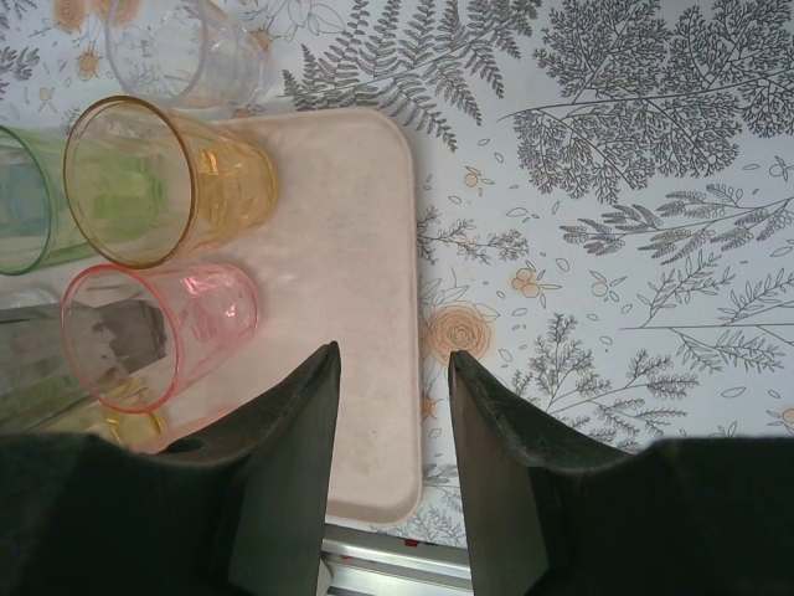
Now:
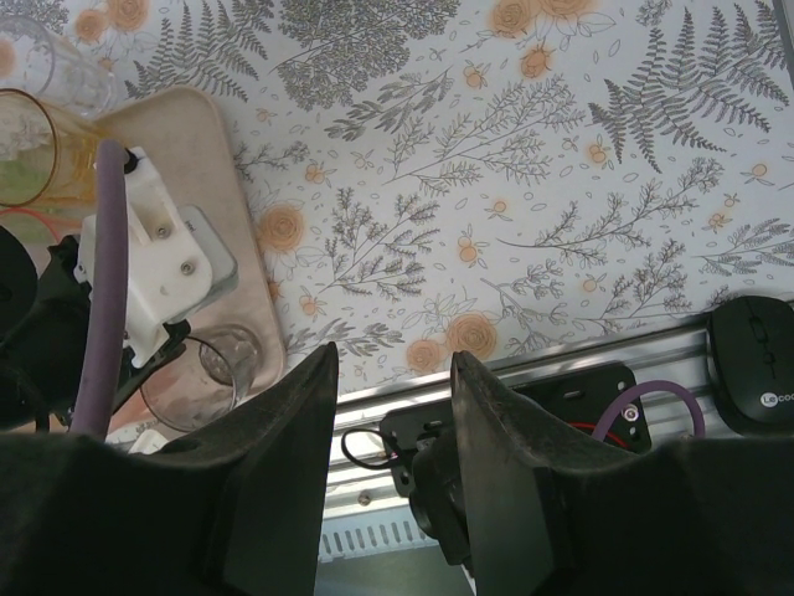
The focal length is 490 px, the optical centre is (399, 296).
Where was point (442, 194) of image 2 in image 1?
[709, 370]
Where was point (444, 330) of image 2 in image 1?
hidden
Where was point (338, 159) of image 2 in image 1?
[567, 274]
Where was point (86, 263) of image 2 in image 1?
hidden
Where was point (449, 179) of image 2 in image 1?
[729, 354]
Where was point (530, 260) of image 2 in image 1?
out of view
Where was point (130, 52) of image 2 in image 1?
[300, 31]
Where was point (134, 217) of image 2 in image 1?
out of view
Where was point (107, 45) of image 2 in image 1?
[268, 11]
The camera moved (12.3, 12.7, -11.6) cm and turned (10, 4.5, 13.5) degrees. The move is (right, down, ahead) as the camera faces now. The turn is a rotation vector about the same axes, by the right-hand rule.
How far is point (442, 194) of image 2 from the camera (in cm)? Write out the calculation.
Same point in image 1: (709, 370)
Lens distortion: small
With the camera's turn undone = (709, 370) rotated by (-10, -4.5, -13.5) degrees = (684, 384)
Shift in x = 684 - 442 = 242 px
Pixels from centre = 684 - 399 = 285 px
Depth = (focal length × move right - pixels from centre × move ahead) / shift = (490 × 12.3 - 285 × (-11.6)) / 242 = (6027 - (-3306)) / 242 = 9333 / 242 = 38.6 cm
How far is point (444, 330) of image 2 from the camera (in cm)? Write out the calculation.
Same point in image 1: hidden, so can't triangulate
Depth ≈ 38.9 cm
